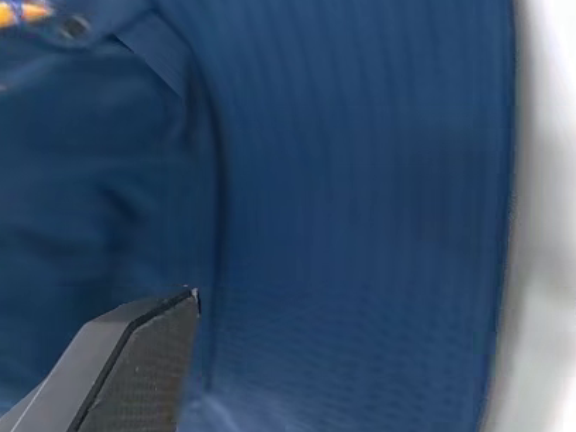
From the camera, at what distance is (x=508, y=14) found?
137 millimetres

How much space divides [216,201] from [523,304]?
13.4cm

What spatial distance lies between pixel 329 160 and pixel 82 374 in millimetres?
132

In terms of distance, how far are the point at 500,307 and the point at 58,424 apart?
120 millimetres

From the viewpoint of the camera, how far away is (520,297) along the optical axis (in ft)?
0.467

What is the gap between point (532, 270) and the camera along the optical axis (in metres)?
0.139

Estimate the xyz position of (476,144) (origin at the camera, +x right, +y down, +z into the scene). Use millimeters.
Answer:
(50, -19, 147)

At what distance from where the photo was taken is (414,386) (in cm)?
17.4

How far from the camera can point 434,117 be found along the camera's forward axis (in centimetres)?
15.5

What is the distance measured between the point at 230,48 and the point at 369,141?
0.076 meters

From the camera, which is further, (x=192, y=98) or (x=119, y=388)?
(x=192, y=98)

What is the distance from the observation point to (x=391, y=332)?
178mm

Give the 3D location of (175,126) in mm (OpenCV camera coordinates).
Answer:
(-44, -36, 232)

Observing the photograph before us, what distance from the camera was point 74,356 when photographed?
0.074m

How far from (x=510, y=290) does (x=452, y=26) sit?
7.2 centimetres

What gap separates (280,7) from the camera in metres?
0.197

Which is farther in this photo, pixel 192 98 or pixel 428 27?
pixel 192 98

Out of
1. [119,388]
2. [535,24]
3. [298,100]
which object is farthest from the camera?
[298,100]

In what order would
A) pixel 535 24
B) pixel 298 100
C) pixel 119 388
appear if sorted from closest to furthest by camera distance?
1. pixel 119 388
2. pixel 535 24
3. pixel 298 100

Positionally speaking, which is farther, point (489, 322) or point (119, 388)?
point (489, 322)

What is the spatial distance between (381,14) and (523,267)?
83 millimetres

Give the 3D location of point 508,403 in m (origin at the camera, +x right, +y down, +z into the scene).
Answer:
(0.063, 0.053, 0.149)

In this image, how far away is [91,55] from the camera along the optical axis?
0.744 ft
